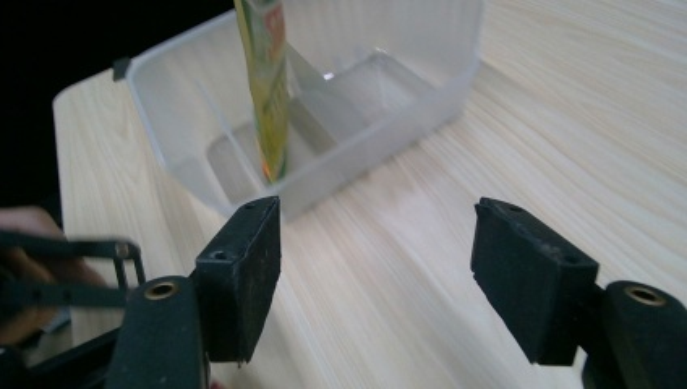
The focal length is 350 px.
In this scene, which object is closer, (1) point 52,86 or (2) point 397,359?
(2) point 397,359

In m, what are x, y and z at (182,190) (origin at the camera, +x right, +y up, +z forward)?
(-0.140, 0.004, 0.305)

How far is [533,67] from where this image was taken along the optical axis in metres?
0.32

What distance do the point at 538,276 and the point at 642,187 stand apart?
0.23 m

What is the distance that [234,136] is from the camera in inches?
12.98

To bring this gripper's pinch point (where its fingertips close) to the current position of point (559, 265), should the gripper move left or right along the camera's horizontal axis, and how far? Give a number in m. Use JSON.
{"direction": "right", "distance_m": 0.033}

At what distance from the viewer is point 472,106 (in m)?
0.30

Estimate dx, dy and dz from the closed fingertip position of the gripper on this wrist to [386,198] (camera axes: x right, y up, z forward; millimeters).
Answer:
(24, 4, 153)

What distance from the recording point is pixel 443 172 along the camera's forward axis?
0.886 feet

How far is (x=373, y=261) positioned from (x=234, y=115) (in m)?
0.19

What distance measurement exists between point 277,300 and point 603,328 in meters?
0.20

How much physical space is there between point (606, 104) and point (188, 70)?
33.8cm

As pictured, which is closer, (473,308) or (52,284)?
(52,284)

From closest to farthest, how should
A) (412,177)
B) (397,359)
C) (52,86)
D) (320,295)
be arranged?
(397,359) → (320,295) → (412,177) → (52,86)

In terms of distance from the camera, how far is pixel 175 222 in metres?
0.29

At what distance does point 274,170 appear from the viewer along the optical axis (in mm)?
238

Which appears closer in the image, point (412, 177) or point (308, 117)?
point (412, 177)

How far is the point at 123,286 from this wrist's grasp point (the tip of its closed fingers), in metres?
0.12

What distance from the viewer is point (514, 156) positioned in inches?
10.56

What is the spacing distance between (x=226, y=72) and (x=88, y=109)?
8.44 inches

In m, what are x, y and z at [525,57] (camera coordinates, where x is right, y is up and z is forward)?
(0.172, 0.129, 0.329)

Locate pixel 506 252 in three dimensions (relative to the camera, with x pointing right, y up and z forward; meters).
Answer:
(0.040, -0.014, 0.085)

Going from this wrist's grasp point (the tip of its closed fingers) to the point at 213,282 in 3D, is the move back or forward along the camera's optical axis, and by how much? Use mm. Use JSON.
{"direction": "back", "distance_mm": 45}

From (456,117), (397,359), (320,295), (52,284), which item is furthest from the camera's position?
(456,117)

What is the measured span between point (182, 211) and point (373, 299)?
17.6 cm

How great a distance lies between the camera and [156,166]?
0.33 metres

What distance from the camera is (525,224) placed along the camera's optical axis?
0.08 metres
